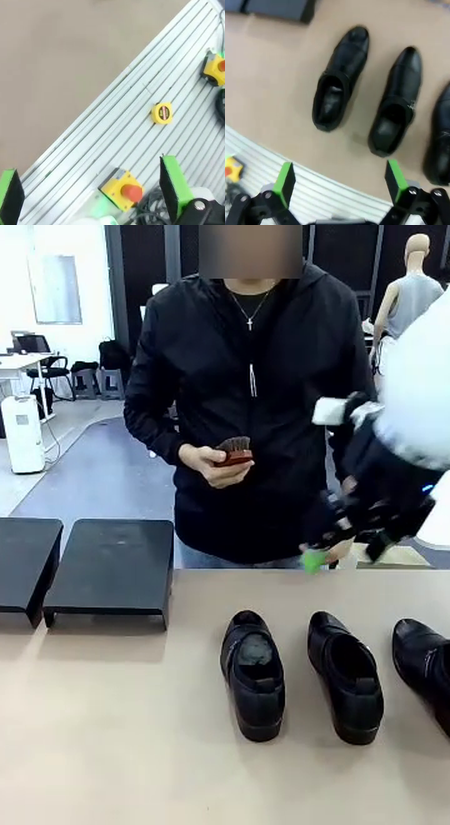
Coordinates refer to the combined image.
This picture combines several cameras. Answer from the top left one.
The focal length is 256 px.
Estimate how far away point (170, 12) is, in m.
0.583
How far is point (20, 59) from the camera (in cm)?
43.4
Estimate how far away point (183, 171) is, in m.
0.702
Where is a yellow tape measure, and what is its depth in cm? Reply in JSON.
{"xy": [163, 113], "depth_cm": 67.2}
